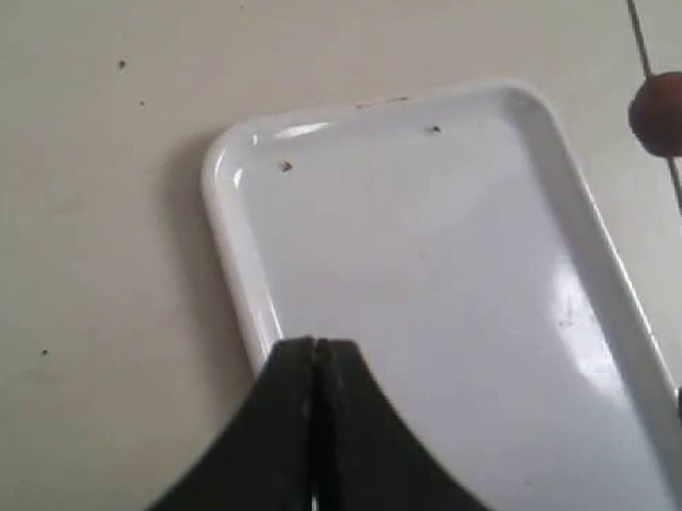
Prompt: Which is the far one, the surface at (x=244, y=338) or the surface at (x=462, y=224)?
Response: surface at (x=462, y=224)

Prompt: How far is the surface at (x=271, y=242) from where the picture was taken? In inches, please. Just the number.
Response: 11.9

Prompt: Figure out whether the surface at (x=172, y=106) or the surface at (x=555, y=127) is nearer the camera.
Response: surface at (x=172, y=106)

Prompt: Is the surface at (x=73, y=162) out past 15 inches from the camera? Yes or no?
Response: No.

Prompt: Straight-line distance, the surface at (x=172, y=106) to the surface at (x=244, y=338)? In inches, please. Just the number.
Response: 4.2

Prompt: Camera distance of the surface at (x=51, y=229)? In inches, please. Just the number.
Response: 10.8

